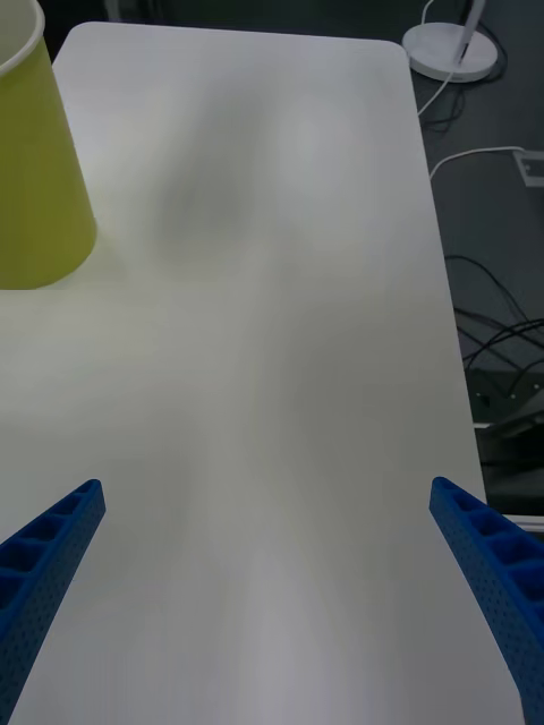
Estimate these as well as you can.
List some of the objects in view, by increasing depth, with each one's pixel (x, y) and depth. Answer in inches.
1. yellow-green paper cup: [48, 228], 18.0 in
2. black cable: [509, 333], 58.1 in
3. black cable: [512, 301], 61.4 in
4. black cable: [441, 126], 80.2 in
5. white lamp base: [431, 48], 86.3 in
6. black cable: [487, 31], 97.2 in

